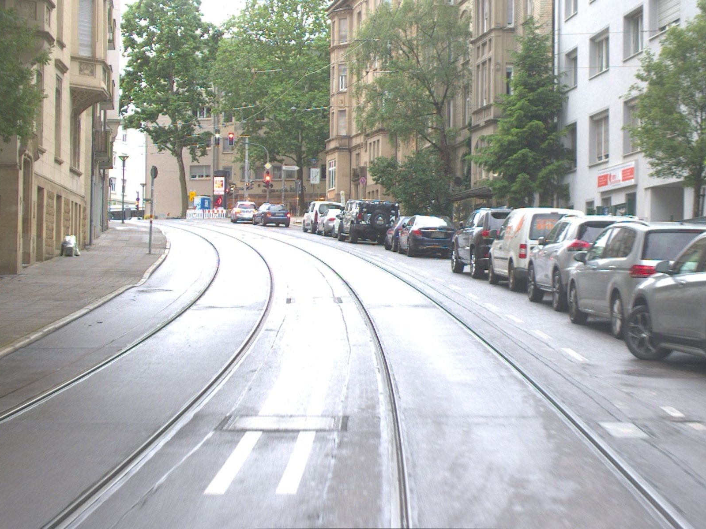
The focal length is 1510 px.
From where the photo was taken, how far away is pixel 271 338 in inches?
797

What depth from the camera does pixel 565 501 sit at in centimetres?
850

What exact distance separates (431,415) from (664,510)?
430 cm

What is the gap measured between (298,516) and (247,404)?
16.5 ft

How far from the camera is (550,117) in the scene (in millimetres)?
59580

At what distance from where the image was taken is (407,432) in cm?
1129

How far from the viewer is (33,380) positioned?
49.2 feet

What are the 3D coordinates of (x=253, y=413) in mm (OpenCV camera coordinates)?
(-821, 1221, 12446)

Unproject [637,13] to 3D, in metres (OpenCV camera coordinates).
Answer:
(9.68, -8.51, 51.36)

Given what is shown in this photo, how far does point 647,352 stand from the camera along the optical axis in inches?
708

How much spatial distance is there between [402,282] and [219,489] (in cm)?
2546

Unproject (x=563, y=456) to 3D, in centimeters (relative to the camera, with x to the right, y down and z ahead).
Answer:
(142, 129, 1024)

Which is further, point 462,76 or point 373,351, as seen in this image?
point 462,76

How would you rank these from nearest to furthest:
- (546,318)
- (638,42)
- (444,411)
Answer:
1. (444,411)
2. (546,318)
3. (638,42)

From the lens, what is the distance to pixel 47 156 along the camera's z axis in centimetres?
4060

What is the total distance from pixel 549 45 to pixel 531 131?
12.3 feet

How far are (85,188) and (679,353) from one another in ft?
112

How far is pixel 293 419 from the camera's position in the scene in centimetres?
1199

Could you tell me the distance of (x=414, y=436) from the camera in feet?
36.3

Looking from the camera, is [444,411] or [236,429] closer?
[236,429]

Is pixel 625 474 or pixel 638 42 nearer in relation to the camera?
pixel 625 474

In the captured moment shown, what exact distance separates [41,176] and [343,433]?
3075cm

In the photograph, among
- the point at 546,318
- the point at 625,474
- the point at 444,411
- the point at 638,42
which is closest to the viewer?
the point at 625,474
